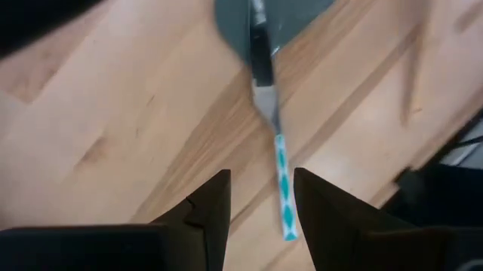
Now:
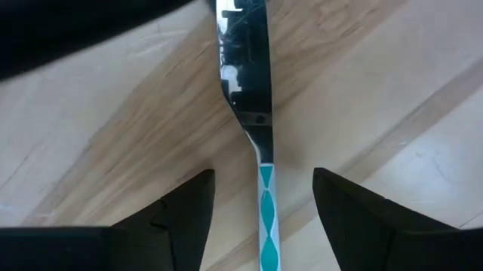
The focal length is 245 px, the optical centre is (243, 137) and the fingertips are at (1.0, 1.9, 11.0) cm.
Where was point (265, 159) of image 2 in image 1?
[277, 132]
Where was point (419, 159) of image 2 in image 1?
[358, 120]
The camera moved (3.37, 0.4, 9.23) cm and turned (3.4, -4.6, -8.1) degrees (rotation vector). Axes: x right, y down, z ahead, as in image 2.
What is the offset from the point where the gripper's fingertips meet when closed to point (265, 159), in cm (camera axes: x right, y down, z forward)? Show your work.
In image 1: (277, 132)
Lens distortion: small
Corrected for the turn = (277, 132) rotated by (-3.4, 4.6, 8.1) degrees = (297, 153)
Shift in x = 297 − 265 = 32 px
Pixels from centre = 297 − 243 = 54 px
Depth = (focal length × move right − pixels from centre × move ahead) ÷ shift = (245 × 3.37 − 54 × 9.23) ÷ 32 = (825.65 − 498.42) ÷ 32 = 327.23 ÷ 32 = 10.2 cm
Right of the camera = (x − centre x) × depth ÷ focal length = (265 − 243) × 10.2 ÷ 245 = 0.9 cm
Down from the camera = (y − centre y) × depth ÷ focal length = (159 − 137) × 10.2 ÷ 245 = 0.9 cm
Offset = (right, down, depth) − fingertips = (0.9, 0.9, 10.2) − (1.0, 1.9, 11.0) = (-0.1, -1.0, -0.8) cm
Between the fingers? maybe
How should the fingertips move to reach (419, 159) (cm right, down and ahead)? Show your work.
In image 1: (358, 120)
Lens distortion: small
Corrected for the turn = (358, 120) rotated by (-3.4, 4.6, 8.1) degrees = (383, 153)
Shift in x = 383 − 419 = -36 px
Pixels from centre = 383 − 243 = 140 px
Depth = (focal length × move right − pixels from centre × move ahead) ÷ shift = (245 × 3.37 − 140 × 9.23) ÷ (-36) = (825.65 − 1292.2) ÷ (-36) = -466.55 ÷ (-36) = 13.0 cm
Right of the camera = (x − centre x) × depth ÷ focal length = (419 − 243) × 13.0 ÷ 245 = 9.3 cm
Down from the camera = (y − centre y) × depth ÷ focal length = (159 − 137) × 13.0 ÷ 245 = 1.2 cm
Offset = (right, down, depth) − fingertips = (9.3, 1.2, 13.0) − (1.0, 1.9, 11.0) = (8.3, -0.7, 2.0) cm
Between the fingers? no
